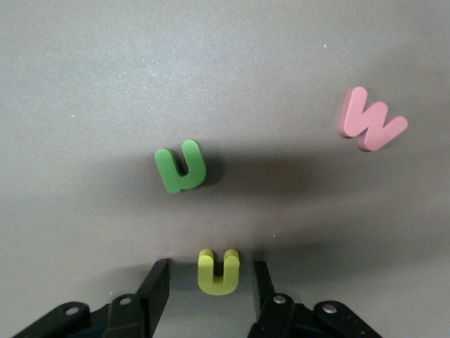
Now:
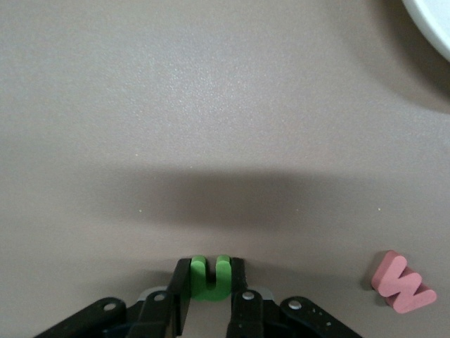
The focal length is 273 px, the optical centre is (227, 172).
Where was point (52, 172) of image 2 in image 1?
out of view
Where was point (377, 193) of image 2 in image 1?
[316, 27]
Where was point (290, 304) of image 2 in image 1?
on the gripper
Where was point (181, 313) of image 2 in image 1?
on the gripper
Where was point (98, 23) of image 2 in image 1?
out of view
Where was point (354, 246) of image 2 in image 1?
[308, 94]
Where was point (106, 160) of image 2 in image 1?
[18, 70]
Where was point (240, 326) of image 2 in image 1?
on the gripper
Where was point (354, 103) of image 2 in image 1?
out of view
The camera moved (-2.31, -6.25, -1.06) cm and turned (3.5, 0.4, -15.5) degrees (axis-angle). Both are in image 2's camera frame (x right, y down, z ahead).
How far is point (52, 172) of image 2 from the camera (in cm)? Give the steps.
In image 1: out of view, so can't triangulate
Depth ≈ 14.9 cm
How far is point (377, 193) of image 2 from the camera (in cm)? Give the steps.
In image 1: (316, 27)
Lens distortion: small
Corrected for the turn = (316, 27) rotated by (-3.5, -0.4, 15.5) degrees = (344, 75)
Parallax in y = 75 - 193 = -118 px
Pixels from centre = 75 - 172 = -97 px
Depth = (focal length × move down - pixels from centre × move ahead) / parallax = (273 × (-6.25) - (-97) × (-1.06)) / (-118) = (-1706.25 - 102.82) / (-118) = -1809.07 / (-118) = 15.3 cm
